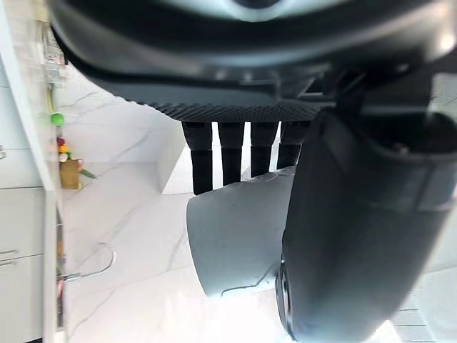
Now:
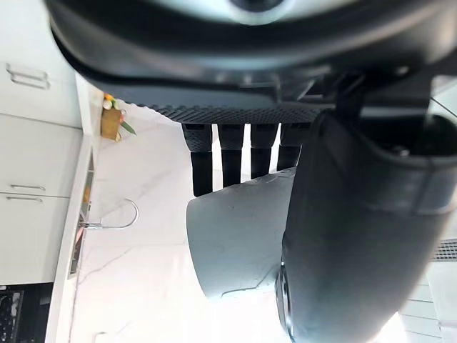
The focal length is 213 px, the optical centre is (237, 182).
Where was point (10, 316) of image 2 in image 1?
out of view
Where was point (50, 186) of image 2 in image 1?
[22, 247]
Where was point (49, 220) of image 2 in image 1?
[27, 279]
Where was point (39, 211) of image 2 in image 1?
[16, 273]
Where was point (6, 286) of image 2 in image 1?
out of view
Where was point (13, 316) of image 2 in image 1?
out of view
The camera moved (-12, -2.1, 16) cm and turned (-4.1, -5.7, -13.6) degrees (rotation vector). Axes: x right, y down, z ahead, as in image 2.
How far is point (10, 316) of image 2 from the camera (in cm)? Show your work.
In image 1: out of view, so can't triangulate
Estimated depth ≈ 85.9 cm
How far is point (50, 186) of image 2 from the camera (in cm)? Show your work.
In image 1: (22, 247)
Lens distortion: small
Corrected for the turn = (22, 247) rotated by (4.1, 5.7, 13.6) degrees = (56, 181)
Disparity in x = 56 − 50 = 6 px, too small to triangulate
Estimated depth ≈ 105.5 cm
